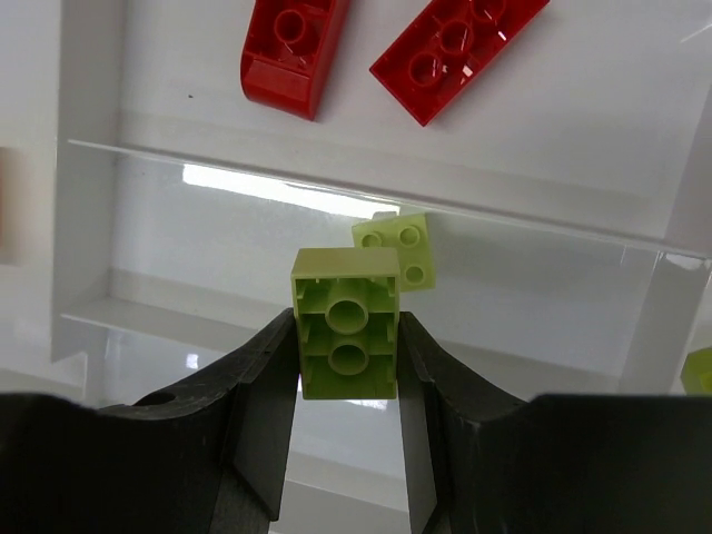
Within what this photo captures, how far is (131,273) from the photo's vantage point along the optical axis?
0.740 feet

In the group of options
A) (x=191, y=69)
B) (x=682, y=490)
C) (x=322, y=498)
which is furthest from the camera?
(x=322, y=498)

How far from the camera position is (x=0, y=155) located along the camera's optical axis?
22.7 cm

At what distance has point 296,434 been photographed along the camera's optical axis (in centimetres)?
22.7

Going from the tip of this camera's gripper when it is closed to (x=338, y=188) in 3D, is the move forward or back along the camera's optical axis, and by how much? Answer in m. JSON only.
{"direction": "forward", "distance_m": 0.053}

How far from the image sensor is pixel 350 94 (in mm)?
194

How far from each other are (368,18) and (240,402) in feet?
0.560

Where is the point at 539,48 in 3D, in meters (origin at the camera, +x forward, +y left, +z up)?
(0.179, -0.072, 0.089)

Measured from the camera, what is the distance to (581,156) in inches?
7.26

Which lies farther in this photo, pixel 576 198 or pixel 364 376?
pixel 576 198

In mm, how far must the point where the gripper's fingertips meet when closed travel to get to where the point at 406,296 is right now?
62

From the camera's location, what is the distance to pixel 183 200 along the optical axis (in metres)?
0.214

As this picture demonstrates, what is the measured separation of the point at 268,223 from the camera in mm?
210

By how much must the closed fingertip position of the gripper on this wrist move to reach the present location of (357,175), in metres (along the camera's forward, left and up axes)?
(0.050, -0.002, 0.059)

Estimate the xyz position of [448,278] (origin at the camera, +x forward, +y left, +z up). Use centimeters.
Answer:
(20.2, -3.8, -0.7)

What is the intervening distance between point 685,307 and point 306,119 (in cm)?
17.0

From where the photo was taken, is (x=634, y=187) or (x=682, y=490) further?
(x=634, y=187)

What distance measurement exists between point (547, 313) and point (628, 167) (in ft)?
0.232

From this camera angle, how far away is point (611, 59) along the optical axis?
0.578 feet

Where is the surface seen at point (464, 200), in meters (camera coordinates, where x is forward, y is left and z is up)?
(0.195, -0.044, 0.028)

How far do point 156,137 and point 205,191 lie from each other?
3.5 cm

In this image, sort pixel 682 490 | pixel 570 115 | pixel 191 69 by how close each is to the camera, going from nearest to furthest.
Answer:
pixel 682 490 → pixel 570 115 → pixel 191 69

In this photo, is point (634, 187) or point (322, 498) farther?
point (322, 498)

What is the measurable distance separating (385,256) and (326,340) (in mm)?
32

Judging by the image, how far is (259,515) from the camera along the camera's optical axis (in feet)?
0.296

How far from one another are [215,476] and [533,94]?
18.2 cm

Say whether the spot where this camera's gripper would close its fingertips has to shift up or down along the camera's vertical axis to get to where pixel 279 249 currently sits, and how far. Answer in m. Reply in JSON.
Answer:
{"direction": "up", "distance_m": 0.026}
